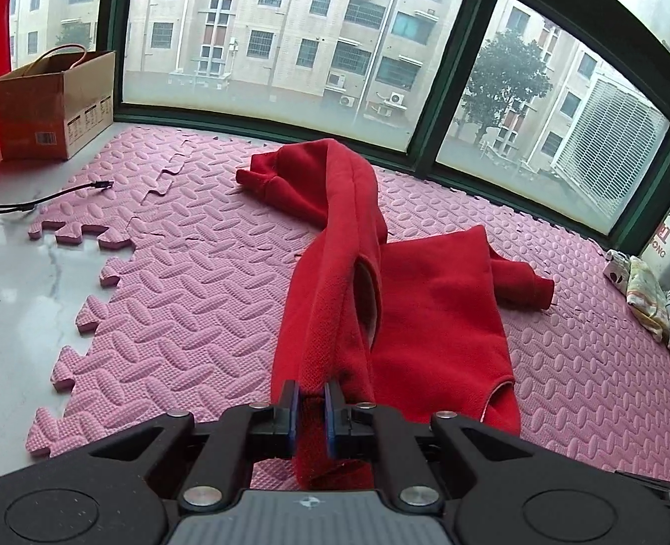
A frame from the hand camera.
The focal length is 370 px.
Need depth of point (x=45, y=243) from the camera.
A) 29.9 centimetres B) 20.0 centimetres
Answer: A)
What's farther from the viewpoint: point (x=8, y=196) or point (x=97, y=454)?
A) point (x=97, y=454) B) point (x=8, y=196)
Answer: B)
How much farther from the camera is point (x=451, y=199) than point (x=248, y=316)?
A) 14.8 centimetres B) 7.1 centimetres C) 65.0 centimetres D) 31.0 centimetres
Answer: D)
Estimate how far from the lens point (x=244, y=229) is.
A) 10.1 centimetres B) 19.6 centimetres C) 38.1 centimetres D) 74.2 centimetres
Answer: C)
